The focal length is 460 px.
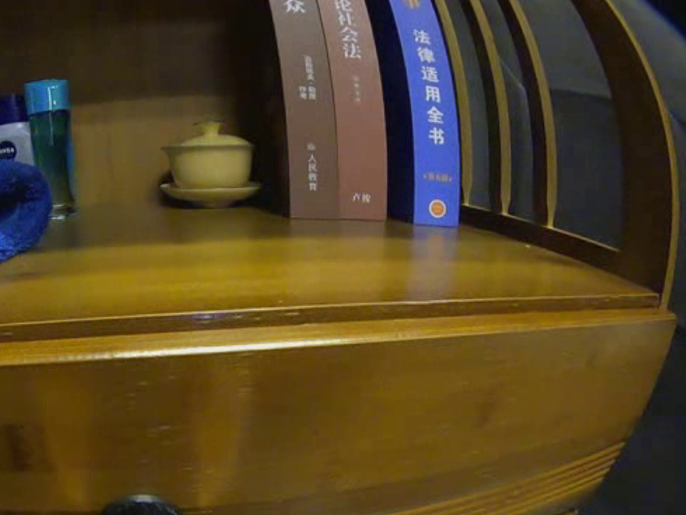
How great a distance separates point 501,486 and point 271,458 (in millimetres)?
112

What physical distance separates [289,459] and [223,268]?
84mm

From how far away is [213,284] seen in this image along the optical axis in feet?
0.487

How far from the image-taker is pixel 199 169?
1.149 ft

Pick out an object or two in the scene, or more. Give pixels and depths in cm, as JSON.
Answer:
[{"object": "drawer", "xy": [149, 430], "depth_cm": 10.7}, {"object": "lidded cup", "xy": [211, 162], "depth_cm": 34.9}, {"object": "countertop", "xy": [222, 274], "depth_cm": 16.1}]

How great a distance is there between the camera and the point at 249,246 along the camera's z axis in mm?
214

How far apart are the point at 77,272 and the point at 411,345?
125mm

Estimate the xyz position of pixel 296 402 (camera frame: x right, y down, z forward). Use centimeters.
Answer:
(-1.2, 4.6, 12.3)

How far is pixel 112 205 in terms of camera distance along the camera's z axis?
1.291 feet

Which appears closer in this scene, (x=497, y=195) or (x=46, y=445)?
(x=46, y=445)

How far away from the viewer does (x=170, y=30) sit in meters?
0.400

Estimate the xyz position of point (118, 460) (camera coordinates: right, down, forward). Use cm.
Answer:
(-6.0, 6.5, 10.4)

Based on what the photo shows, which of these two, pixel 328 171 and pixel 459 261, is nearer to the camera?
pixel 459 261

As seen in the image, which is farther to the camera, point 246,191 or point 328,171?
point 246,191

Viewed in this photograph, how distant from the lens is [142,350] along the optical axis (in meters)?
0.105

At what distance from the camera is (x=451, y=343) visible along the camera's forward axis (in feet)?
0.456

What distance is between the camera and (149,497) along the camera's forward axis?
0.357 feet
